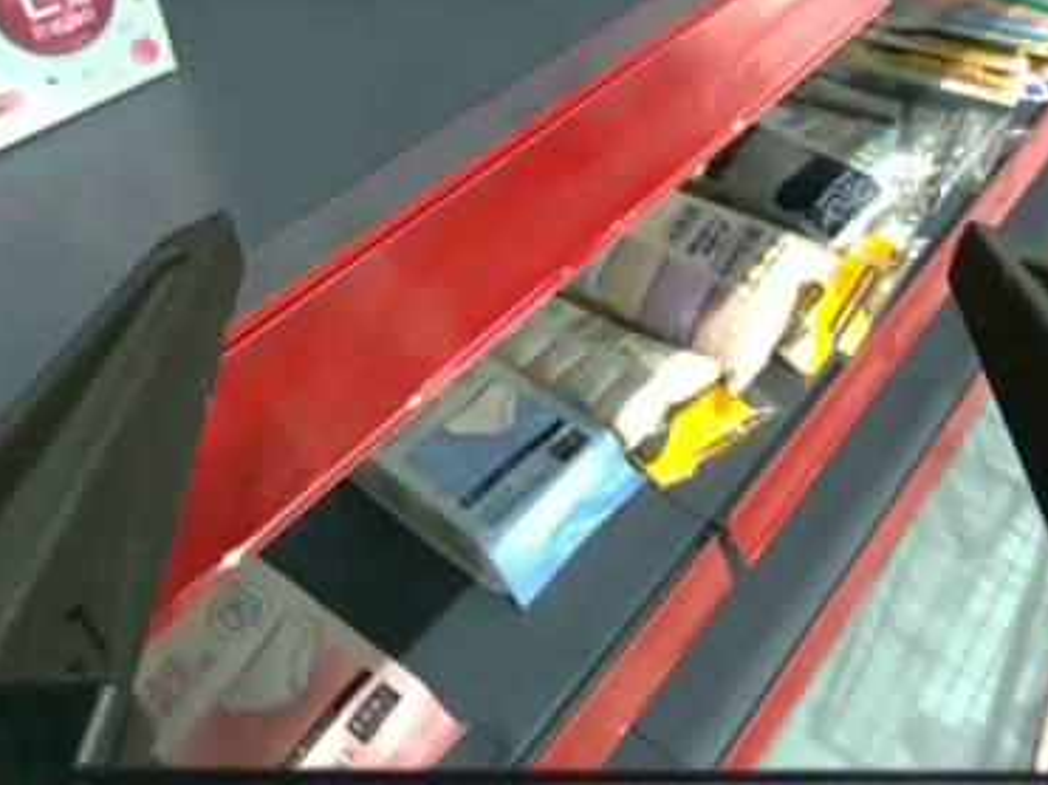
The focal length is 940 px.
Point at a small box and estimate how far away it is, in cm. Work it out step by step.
Location: (507, 475)
Edges: (435, 544), (568, 405)
Apparent size = √((568 - 435)² + (544 - 405)²) = 192 px
Real size ≈ 12.6 cm
Distance = focal length × real size / apparent size = 940 × 12.6 / 192 = 61.7 cm
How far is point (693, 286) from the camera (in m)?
0.700
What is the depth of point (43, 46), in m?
0.216
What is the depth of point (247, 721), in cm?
49.1
